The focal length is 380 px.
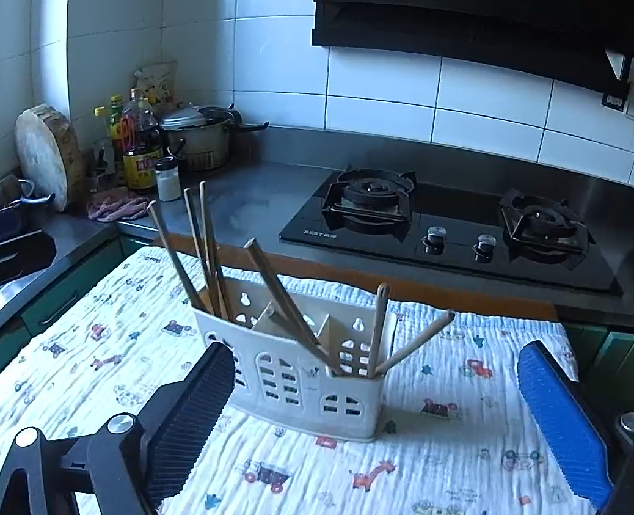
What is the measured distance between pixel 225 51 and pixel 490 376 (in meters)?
1.186

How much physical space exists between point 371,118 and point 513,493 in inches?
39.87

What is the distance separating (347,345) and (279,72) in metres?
0.977

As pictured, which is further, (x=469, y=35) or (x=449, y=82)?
(x=449, y=82)

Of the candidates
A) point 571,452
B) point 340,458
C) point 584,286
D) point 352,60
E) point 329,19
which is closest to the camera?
point 571,452

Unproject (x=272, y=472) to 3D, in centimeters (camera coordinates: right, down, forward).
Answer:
(-5.2, 21.6, 33.6)

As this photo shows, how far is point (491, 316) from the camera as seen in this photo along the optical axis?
0.537 meters

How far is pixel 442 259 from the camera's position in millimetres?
720

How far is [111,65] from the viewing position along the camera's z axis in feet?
3.152

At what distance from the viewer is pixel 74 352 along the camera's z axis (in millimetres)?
463

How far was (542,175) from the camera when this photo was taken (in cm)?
93.5

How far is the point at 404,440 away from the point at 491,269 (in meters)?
0.444

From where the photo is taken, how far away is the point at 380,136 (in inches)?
41.48

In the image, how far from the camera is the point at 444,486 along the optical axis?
0.312 m

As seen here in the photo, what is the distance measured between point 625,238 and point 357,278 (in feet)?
2.652

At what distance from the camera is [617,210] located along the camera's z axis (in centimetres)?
88.2

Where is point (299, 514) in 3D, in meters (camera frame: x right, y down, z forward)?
(-0.026, 0.242, 0.296)

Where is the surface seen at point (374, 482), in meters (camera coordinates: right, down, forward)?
(0.049, 0.224, 0.324)

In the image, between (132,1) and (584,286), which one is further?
(132,1)

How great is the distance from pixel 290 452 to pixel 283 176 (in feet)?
2.817

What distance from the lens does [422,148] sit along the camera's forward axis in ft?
3.370

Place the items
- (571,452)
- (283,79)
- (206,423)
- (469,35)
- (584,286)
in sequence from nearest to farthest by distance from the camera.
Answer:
1. (571,452)
2. (206,423)
3. (584,286)
4. (469,35)
5. (283,79)
